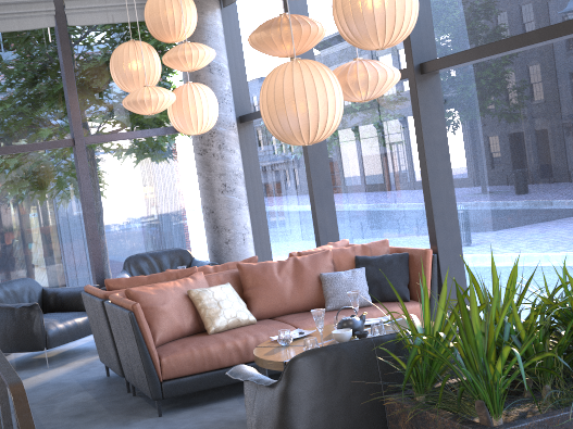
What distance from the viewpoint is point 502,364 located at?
320 cm

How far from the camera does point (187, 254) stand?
10.2m

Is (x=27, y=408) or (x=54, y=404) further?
(x=54, y=404)

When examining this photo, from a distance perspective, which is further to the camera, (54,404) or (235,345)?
(54,404)

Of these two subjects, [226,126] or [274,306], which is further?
[226,126]

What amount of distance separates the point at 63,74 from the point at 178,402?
4.81 meters

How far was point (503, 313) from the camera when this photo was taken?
10.4 ft

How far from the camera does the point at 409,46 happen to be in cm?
675

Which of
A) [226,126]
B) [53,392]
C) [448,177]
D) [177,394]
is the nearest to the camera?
[177,394]

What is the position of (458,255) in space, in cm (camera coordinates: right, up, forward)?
(122, -29, 687)

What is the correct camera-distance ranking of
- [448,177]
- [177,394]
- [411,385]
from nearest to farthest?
1. [411,385]
2. [177,394]
3. [448,177]

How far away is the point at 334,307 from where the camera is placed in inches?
266

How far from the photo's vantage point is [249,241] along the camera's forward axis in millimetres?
10199

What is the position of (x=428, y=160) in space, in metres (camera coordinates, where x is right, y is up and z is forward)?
(1.00, 0.38, 6.78)

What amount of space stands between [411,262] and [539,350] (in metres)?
3.51

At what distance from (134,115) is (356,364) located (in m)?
8.21

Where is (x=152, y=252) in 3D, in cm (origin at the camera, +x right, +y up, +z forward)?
(-141, -40, 1015)

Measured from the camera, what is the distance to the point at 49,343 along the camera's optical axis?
27.4 ft

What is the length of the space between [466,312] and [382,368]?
0.76 metres

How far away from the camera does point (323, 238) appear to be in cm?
874

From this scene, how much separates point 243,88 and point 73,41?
1862 millimetres

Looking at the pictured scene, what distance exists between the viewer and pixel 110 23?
10159mm

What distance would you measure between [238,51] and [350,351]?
22.8ft
